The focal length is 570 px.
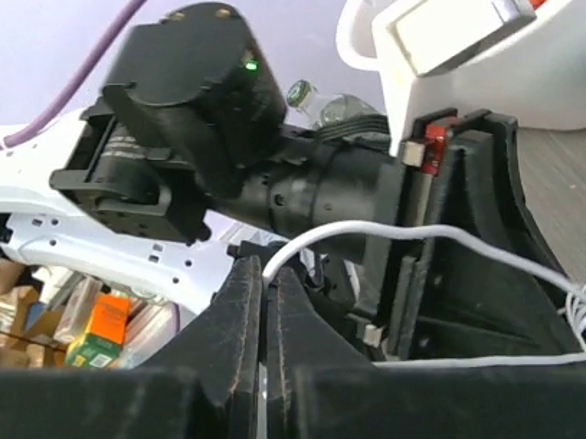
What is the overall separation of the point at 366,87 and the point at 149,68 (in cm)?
56.5

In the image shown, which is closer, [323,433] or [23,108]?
[323,433]

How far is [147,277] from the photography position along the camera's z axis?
1.574ft

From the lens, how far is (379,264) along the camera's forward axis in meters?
0.231

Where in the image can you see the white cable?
(418, 235)

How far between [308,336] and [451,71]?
15.8 cm

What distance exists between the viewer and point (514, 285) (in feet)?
0.725

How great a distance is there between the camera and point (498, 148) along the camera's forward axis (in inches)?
9.60

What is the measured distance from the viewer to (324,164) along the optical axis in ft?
0.823

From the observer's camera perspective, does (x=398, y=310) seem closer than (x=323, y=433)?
No

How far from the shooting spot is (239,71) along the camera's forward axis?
0.695 feet

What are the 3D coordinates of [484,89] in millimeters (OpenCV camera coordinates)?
(148, -100, 436)

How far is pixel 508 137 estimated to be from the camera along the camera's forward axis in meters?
0.245

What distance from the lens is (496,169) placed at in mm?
244

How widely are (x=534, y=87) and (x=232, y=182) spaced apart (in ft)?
0.863

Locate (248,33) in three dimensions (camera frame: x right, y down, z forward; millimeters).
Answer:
(-17, -72, 217)

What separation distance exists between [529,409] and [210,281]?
0.458 m
